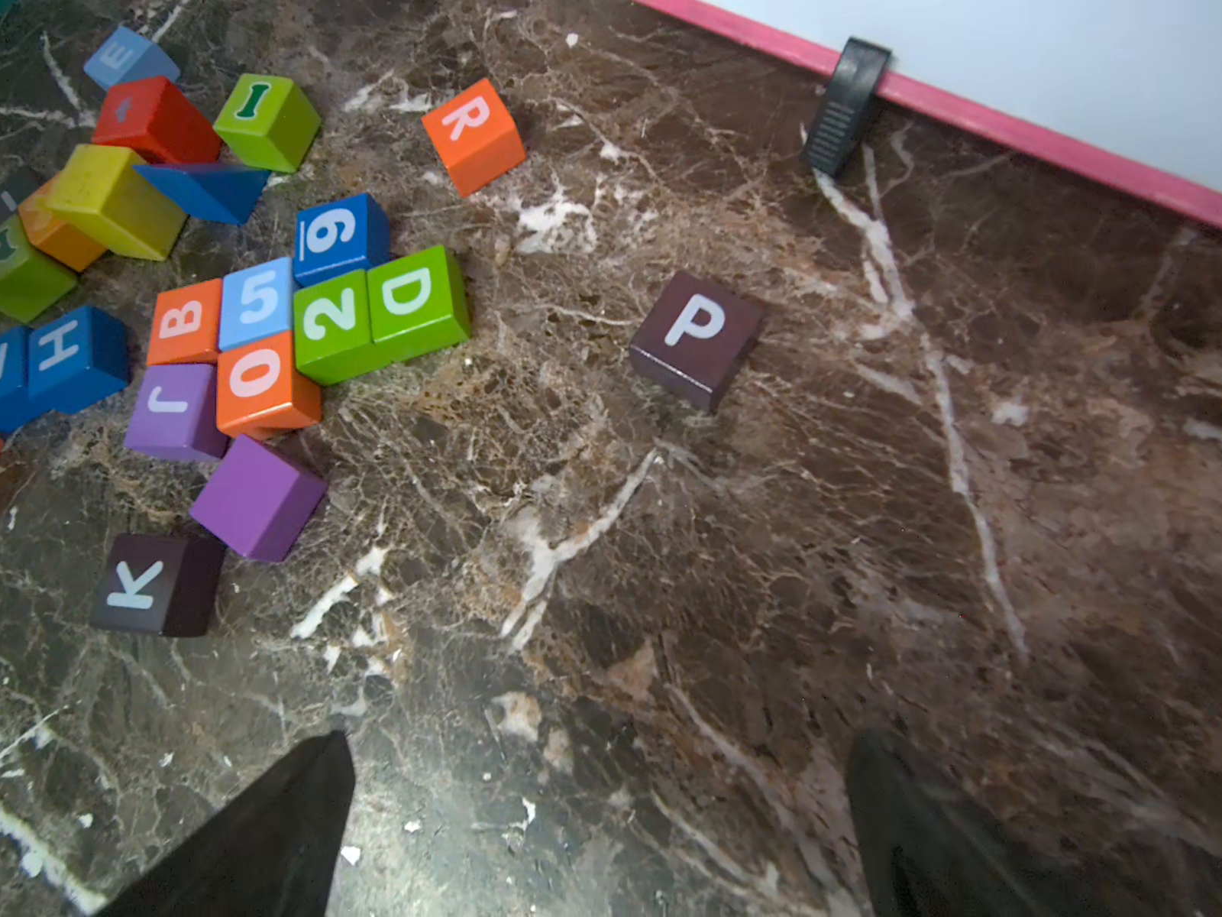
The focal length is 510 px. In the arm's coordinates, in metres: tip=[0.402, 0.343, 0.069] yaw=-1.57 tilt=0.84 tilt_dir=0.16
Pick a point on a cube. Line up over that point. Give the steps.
Cube: pixel (269, 122)
Going straight down, the gripper lands at: (624, 737)
Offset right in the picture ≈ -0.140 m
Offset up in the picture ≈ 0.211 m
Picture right, in the arm's axes = (cos(yaw), sin(yaw)) = (cos(-1.57), sin(-1.57)) = (0.001, -1.000)
Picture up, in the arm's axes = (-sin(yaw), cos(yaw)) = (1.000, 0.001)
Move = offset right × picture right + offset up × picture up = -0.140 × (0.001, -1.000) + 0.211 × (1.000, 0.001) = (0.211, 0.140) m
Target = tip + move = (0.402, 0.343) + (0.211, 0.140) = (0.613, 0.483) m
Length of the move = √(0.211² + 0.140²) = 0.253 m
Already lined up (within 0.02 m)? 0.253 ≥ 0.02, so no
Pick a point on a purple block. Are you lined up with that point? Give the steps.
Purple block: pixel (172, 425)
Going straight down, the gripper lands at: (624, 737)
Offset right in the picture ≈ -0.157 m
Offset up in the picture ≈ 0.090 m
Picture right, in the arm's axes = (cos(yaw), sin(yaw)) = (cos(-1.57), sin(-1.57)) = (0.001, -1.000)
Picture up, in the arm's axes = (-sin(yaw), cos(yaw)) = (1.000, 0.001)
Move = offset right × picture right + offset up × picture up = -0.157 × (0.001, -1.000) + 0.090 × (1.000, 0.001) = (0.090, 0.157) m
Target = tip + move = (0.402, 0.343) + (0.090, 0.157) = (0.492, 0.500) m
Length of the move = √(0.090² + 0.157²) = 0.181 m
Lined up (within 0.02 m)? 0.181 ≥ 0.02, so no
